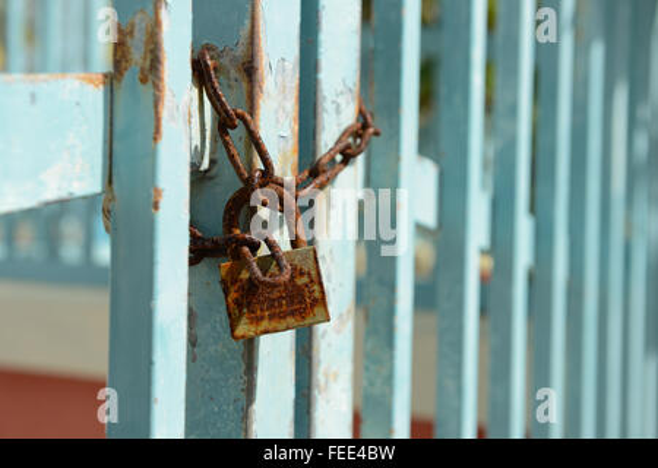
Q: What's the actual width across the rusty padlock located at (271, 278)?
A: 5.0 centimeters
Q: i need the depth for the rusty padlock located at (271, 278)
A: 58.7 centimeters
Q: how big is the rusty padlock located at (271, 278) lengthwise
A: 7.6 centimeters
